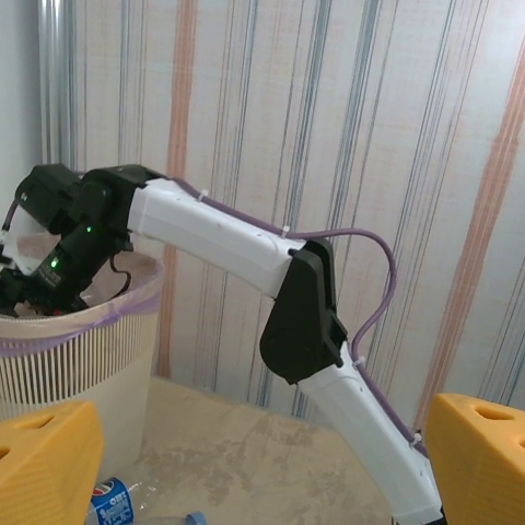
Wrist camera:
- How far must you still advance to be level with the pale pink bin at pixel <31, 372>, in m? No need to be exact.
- 0.27m.
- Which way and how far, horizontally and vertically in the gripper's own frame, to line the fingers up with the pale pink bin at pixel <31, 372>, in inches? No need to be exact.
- Left: 9in, then down: 9in.
